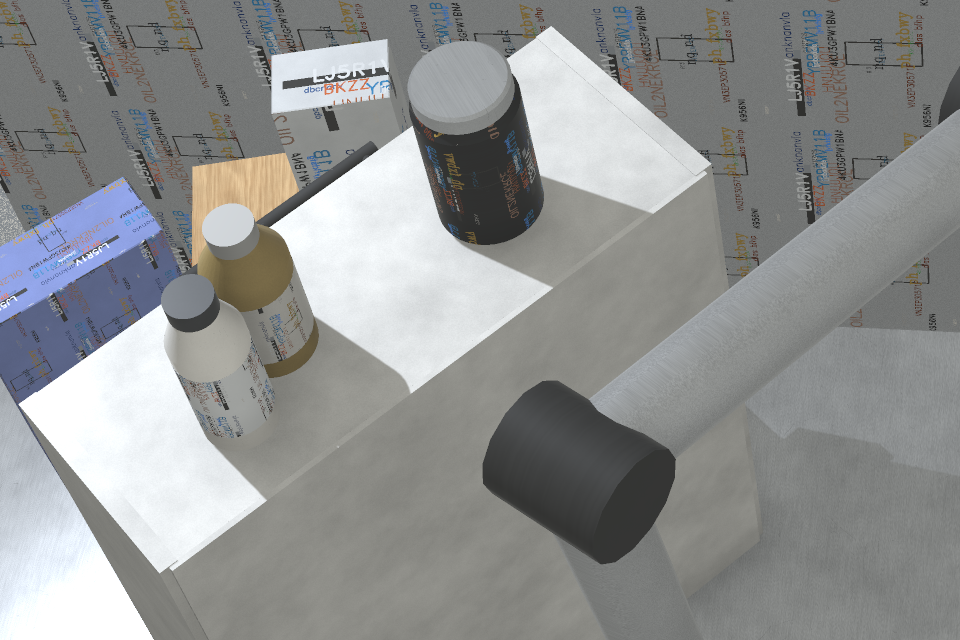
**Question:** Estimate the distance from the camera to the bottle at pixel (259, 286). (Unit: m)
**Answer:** approximately 1.44 m

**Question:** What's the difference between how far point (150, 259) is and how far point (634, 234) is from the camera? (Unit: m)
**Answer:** approximately 0.37 m

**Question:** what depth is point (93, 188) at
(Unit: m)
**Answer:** approximately 2.55 m

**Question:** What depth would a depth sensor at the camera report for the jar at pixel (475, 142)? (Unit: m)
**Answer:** approximately 1.45 m

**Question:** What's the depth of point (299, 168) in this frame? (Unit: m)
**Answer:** approximately 2.04 m

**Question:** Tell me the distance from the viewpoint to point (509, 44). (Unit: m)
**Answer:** approximately 2.25 m

